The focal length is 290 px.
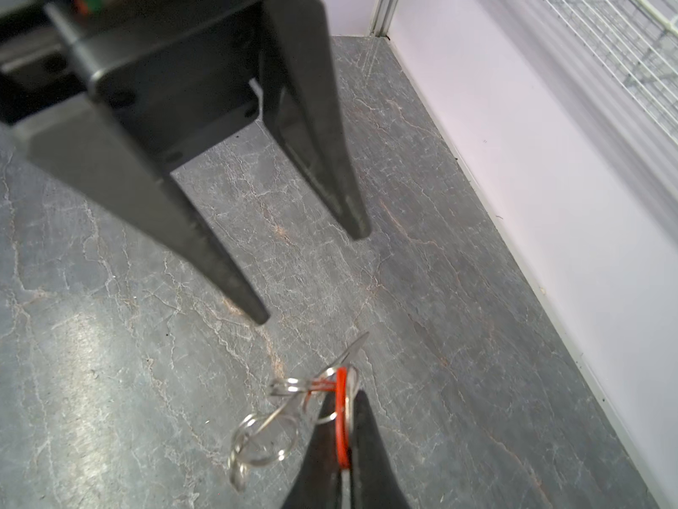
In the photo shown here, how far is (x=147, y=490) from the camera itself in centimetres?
26.5

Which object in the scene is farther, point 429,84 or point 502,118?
point 429,84

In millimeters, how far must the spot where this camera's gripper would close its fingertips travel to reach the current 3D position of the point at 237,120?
121

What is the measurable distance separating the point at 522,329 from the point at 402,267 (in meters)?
0.20

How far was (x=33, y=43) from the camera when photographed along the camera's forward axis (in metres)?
0.07

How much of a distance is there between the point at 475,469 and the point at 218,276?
38.2 centimetres

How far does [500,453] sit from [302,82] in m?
0.43

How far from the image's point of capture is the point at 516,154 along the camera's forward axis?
1.538 feet

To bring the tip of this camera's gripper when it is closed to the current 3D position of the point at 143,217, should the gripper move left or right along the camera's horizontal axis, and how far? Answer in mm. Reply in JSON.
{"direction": "left", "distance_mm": 56}

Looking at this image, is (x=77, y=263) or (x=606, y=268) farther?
(x=606, y=268)

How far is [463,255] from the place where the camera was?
1.482 feet

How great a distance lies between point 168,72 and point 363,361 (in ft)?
1.08

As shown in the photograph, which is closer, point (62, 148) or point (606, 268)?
point (62, 148)

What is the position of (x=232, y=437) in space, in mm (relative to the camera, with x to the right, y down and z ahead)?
(-107, 171, 293)

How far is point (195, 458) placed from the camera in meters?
0.28

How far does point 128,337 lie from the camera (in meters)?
0.31

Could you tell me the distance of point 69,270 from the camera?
0.32 m

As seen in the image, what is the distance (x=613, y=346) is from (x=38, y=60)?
59.8 centimetres

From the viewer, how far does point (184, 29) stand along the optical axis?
0.258 feet

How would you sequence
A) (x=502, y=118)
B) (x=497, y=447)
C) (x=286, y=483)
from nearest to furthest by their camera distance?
(x=286, y=483) < (x=497, y=447) < (x=502, y=118)

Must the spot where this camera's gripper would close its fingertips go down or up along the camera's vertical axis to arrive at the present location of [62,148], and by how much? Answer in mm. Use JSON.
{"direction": "up", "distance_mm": 72}

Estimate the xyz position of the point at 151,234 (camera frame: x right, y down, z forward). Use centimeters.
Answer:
(-5.4, -0.6, 8.3)

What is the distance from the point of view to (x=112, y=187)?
0.08 metres

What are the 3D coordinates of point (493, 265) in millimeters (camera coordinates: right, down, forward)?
(250, 16, 457)

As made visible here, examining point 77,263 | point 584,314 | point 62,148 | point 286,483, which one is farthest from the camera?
point 584,314

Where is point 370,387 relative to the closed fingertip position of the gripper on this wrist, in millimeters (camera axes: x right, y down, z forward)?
(37, 99, 247)

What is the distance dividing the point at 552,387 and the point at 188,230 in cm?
49.4
